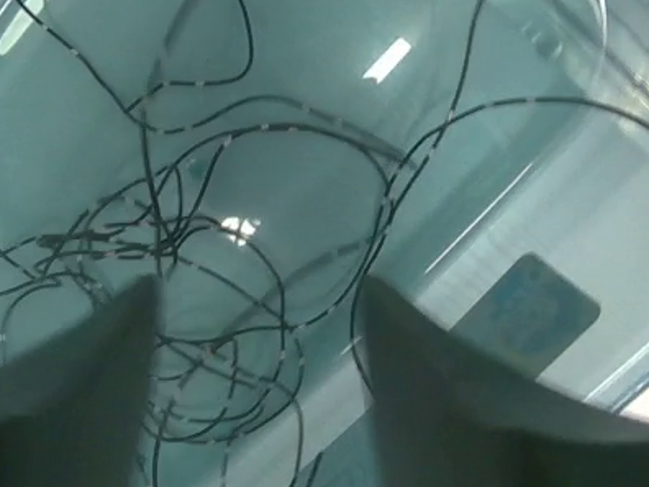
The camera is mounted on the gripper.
nearer the camera? the point at (623, 309) or the point at (53, 5)
Answer:
point at (53, 5)
What is the direct line distance between the point at (17, 220) and the point at (300, 440) (centimeters)?
Answer:
15.5
How far back from the lens is the point at (300, 440) (centimeters)?
Answer:
28.1
If I'm looking through this camera, how far away is the point at (17, 220) (centimeters)?
Answer:
25.7
Distance between the point at (231, 59) and the point at (331, 256) please
[centimeters]
Answer:
8.9
I want to know how far the point at (231, 59) is from the camera. [centimeters]
Answer:
24.7
Compute the norm of the vector from the point at (53, 5) to the point at (623, 309). [centimeters]
Answer:
26.3
Looking at this photo, what's the depth of the point at (451, 127) (centimeters)?
Answer:
25.6
